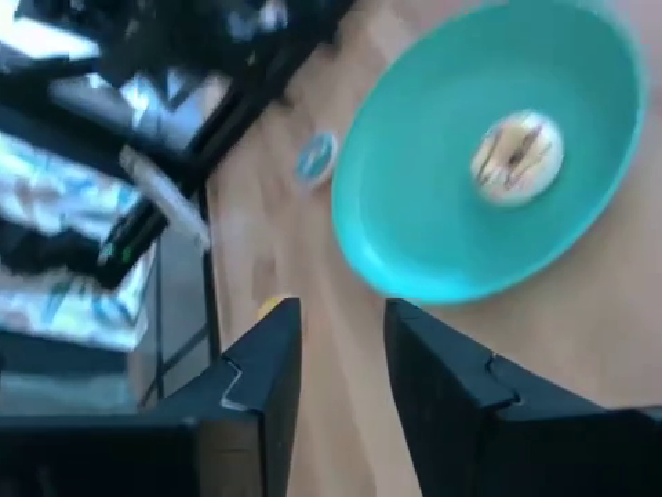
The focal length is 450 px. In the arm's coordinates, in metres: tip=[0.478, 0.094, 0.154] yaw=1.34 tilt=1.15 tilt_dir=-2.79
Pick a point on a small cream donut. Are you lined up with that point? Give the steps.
Small cream donut: pixel (517, 159)
Going straight down, the gripper lands at: (604, 400)
Error right in the image ≈ 0.002 m
Error up in the image ≈ 0.119 m
Image right, in the arm's axes = (cos(yaw), sin(yaw)) = (cos(1.34), sin(1.34)) = (0.229, 0.973)
Image up, in the arm's axes = (-sin(yaw), cos(yaw)) = (-0.973, 0.229)
Move = error right × image right + error up × image up = 0.002 × (0.229, 0.973) + 0.119 × (-0.973, 0.229) = (-0.115, 0.029) m
Target = tip + move = (0.478, 0.094) + (-0.115, 0.029) = (0.363, 0.123) m
Length of the move = √((-0.115)² + 0.029²) = 0.119 m
Lined up (within 0.02 m)? 0.119 ≥ 0.02, so no
